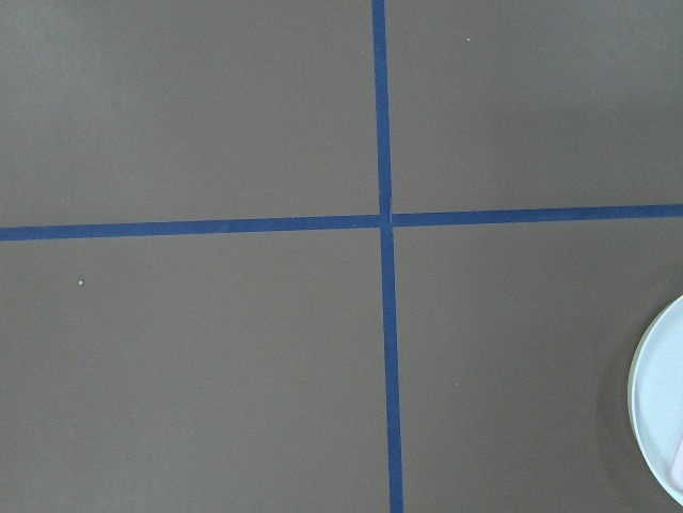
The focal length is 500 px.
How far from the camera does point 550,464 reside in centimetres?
37.2

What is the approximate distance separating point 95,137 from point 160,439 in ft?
0.767

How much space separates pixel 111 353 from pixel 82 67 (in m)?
0.220

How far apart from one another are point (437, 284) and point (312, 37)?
213mm

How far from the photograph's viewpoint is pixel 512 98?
1.260 feet

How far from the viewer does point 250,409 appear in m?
0.371

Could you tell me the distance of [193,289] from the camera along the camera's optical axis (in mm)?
375

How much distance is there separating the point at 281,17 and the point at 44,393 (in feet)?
1.106

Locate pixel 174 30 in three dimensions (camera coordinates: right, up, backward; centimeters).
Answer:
(-13.0, 17.7, -38.4)

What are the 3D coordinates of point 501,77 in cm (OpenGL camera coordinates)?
(12.3, 14.1, -38.5)

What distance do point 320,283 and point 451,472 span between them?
0.172 m

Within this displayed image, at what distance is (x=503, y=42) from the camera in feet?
1.266

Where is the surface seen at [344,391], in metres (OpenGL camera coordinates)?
(0.002, -0.099, -0.372)

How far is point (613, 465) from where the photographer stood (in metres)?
0.373

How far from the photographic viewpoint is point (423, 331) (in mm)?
375

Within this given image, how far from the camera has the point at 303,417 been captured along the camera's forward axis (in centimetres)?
37.1

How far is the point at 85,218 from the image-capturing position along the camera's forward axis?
37.6cm

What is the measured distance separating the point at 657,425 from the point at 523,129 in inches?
9.63
